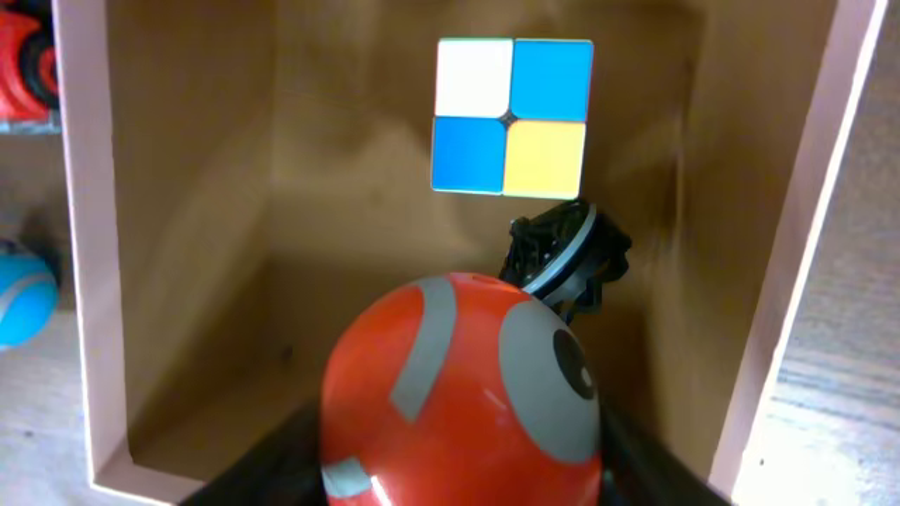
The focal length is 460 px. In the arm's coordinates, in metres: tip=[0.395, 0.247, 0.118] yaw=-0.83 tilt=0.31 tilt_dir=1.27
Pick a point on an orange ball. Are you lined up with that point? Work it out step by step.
Orange ball: pixel (460, 412)
Where the gripper would land: (489, 283)
Gap right in the picture ≈ 0.006 m, after correcting for the viewing angle (in raw pixels, the point is left of the landing spot)
Gap up in the picture ≈ 0.016 m, after correcting for the viewing angle (in raw pixels, the point is below the landing spot)
Picture right, in the arm's axes = (cos(yaw), sin(yaw)) = (cos(-0.83), sin(-0.83)) = (0.675, -0.738)
Picture up, in the arm's axes = (-sin(yaw), cos(yaw)) = (0.738, 0.675)
Move = gap right × picture right + gap up × picture up = 0.006 × (0.675, -0.738) + 0.016 × (0.738, 0.675) = (0.016, 0.006) m
New position = tip + move = (0.395, 0.247) + (0.016, 0.006) = (0.411, 0.253) m
Length of the move = √(0.016² + 0.006²) = 0.017 m
Lined up (within 0.02 m)? 0.017 < 0.02, so yes
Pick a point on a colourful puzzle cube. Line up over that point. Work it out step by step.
Colourful puzzle cube: pixel (513, 83)
Where the gripper would land: (489, 283)
Gap right in the picture ≈ 0.010 m
Gap up in the picture ≈ 0.079 m
Picture right, in the arm's axes = (cos(yaw), sin(yaw)) = (cos(-0.83), sin(-0.83)) = (0.675, -0.738)
Picture up, in the arm's axes = (-sin(yaw), cos(yaw)) = (0.738, 0.675)
Move = gap right × picture right + gap up × picture up = 0.010 × (0.675, -0.738) + 0.079 × (0.738, 0.675) = (0.065, 0.046) m
New position = tip + move = (0.395, 0.247) + (0.065, 0.046) = (0.460, 0.293) m
Length of the move = √(0.065² + 0.046²) = 0.080 m
Lined up before the move (within 0.02 m)? 0.080 ≥ 0.02, so no
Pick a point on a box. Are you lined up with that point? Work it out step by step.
Box: pixel (260, 212)
Where the gripper would land: (489, 283)
Gap right in the picture ≈ -0.110 m
Gap up in the picture ≈ 0.032 m
Picture right, in the arm's axes = (cos(yaw), sin(yaw)) = (cos(-0.83), sin(-0.83)) = (0.675, -0.738)
Picture up, in the arm's axes = (-sin(yaw), cos(yaw)) = (0.738, 0.675)
Move = gap right × picture right + gap up × picture up = -0.110 × (0.675, -0.738) + 0.032 × (0.738, 0.675) = (-0.051, 0.103) m
New position = tip + move = (0.395, 0.247) + (-0.051, 0.103) = (0.344, 0.350) m
Length of the move = √((-0.051)² + 0.103²) = 0.115 m
Lined up (within 0.02 m)? 0.115 ≥ 0.02, so no
